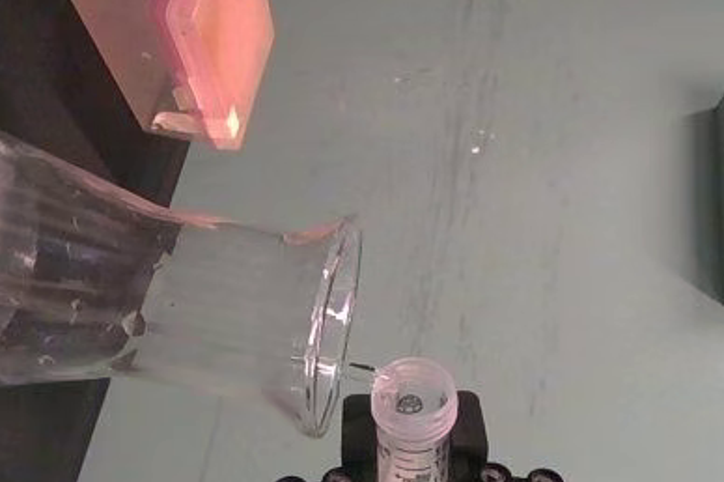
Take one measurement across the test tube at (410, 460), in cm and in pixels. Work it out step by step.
Real span ≈ 1.4 cm
Edges: (377, 460), (446, 460)
Span in the image = 446 − 377 = 69 px
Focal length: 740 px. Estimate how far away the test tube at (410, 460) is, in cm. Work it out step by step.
Depth = focal length × real span ÷ span in the image = 740 × 1.4 ÷ 69 = 15.0 cm
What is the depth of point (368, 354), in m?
0.74
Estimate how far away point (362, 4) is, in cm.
92.4
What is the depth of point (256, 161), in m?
0.84
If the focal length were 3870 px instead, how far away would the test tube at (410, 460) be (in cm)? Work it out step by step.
Depth = focal length × real span ÷ span in the image = 3870 × 1.4 ÷ 69 = 78.5 cm
